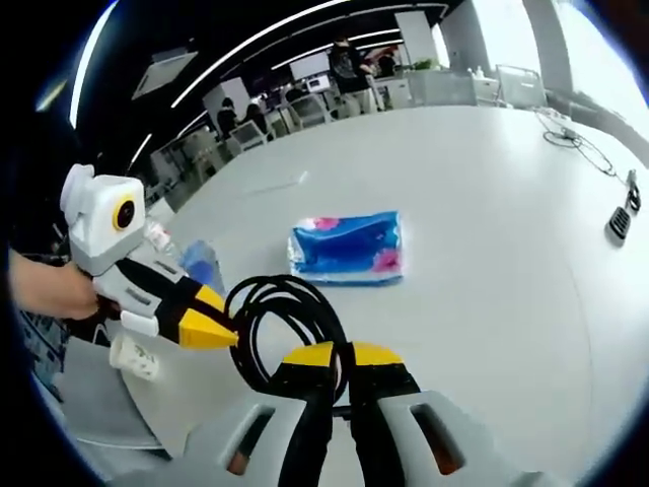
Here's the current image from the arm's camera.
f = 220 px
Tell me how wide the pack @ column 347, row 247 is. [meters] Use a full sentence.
The span of the pack @ column 347, row 247 from edge to edge is 0.133 metres.
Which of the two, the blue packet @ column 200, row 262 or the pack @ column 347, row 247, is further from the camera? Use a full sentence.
For the blue packet @ column 200, row 262 versus the pack @ column 347, row 247, the deeper object is the blue packet.
